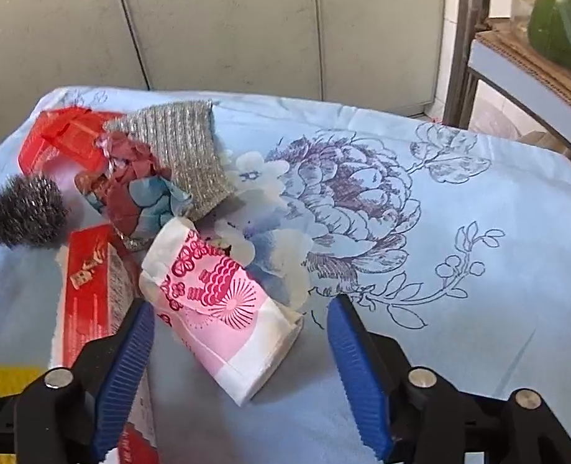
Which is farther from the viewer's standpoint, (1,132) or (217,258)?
(1,132)

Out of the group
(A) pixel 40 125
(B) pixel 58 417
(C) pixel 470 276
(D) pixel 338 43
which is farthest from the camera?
(D) pixel 338 43

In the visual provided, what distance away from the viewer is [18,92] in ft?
1.989

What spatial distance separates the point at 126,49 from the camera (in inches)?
25.53

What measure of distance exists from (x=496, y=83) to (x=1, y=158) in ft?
1.721

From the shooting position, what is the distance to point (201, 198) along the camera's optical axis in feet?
0.740

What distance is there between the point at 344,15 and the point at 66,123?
71.8 cm

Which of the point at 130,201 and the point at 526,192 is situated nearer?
the point at 130,201

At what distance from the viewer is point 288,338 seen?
148 millimetres

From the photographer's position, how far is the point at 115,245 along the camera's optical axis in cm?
18.6

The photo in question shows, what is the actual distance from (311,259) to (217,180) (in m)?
0.079

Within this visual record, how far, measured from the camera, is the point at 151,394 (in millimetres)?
166

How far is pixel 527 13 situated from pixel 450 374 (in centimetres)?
36.7

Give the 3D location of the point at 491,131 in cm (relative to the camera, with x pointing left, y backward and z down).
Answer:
(-46.8, -74.8, -21.2)

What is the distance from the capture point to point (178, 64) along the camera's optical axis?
0.716 metres

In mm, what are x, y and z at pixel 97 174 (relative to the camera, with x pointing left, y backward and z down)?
(102, -189, -30)

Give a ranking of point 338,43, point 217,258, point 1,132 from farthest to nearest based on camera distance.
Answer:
point 338,43
point 1,132
point 217,258

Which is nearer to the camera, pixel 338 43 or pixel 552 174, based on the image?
pixel 552 174

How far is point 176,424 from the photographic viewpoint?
156 mm

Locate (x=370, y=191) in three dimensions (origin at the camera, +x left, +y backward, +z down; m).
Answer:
(-0.054, -0.241, -0.026)

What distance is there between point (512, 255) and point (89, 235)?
0.236 m

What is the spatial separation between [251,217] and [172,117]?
0.116 m

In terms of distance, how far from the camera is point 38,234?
0.214 m
